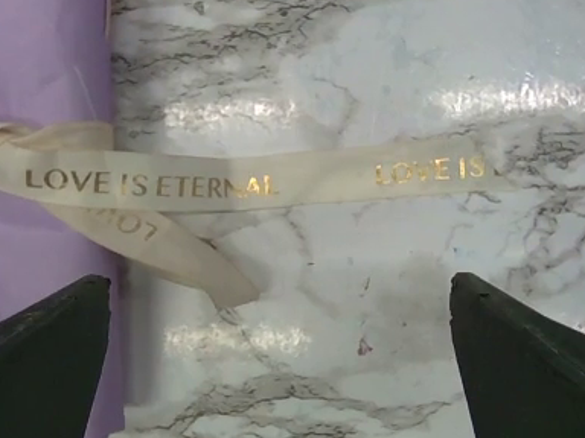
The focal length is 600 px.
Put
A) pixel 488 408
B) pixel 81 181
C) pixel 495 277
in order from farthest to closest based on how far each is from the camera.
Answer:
pixel 495 277 → pixel 81 181 → pixel 488 408

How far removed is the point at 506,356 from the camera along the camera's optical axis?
108 millimetres

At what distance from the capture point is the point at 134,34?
11.64 inches

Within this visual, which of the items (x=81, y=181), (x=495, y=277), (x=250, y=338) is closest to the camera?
(x=81, y=181)

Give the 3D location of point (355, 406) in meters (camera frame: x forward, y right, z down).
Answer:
(0.294, 0.031, 0.092)

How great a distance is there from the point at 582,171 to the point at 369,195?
0.097m

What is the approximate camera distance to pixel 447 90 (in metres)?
0.275

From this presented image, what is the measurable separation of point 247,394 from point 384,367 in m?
0.070

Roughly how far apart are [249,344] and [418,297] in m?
0.087

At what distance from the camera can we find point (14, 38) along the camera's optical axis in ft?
0.769

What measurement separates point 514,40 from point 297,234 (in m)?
0.135

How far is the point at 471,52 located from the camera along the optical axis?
0.272 metres

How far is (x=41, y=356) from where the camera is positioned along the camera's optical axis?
0.367 feet

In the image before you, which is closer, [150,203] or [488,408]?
[488,408]

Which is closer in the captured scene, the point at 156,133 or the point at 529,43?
the point at 529,43

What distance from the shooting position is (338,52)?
0.281 meters

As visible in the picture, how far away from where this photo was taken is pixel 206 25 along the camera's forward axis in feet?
0.950

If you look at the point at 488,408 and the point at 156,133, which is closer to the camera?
the point at 488,408

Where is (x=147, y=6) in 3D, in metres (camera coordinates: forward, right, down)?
(0.294, -0.072, -0.105)

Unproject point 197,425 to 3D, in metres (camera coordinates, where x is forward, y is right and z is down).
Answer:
(0.308, -0.049, 0.106)

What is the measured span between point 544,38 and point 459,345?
18.4cm

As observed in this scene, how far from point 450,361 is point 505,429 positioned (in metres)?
0.182

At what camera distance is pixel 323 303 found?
29.2cm
